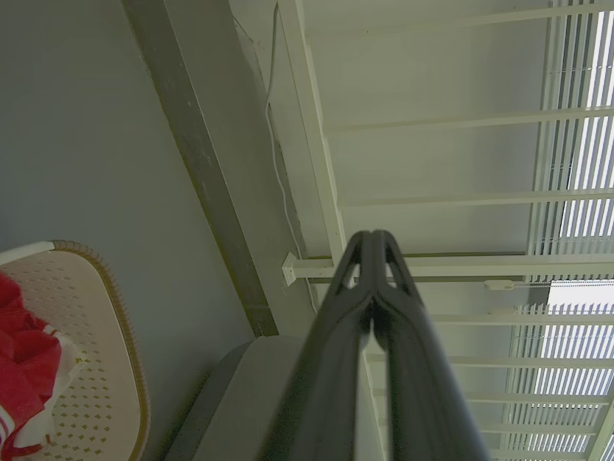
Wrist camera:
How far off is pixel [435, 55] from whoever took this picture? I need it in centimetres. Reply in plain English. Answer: From the viewpoint of this photo, pixel [435, 55] is 83.9 centimetres away.
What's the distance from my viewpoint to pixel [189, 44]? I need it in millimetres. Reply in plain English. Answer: The distance between the lens and pixel [189, 44] is 664 millimetres.
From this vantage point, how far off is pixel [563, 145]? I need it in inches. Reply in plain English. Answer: The camera is separated from pixel [563, 145] by 29.3 inches.
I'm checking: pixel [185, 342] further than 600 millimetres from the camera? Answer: Yes
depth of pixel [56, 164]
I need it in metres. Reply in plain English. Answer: Measured from the camera, pixel [56, 164] is 0.518 metres away.
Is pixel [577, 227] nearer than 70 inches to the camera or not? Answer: Yes
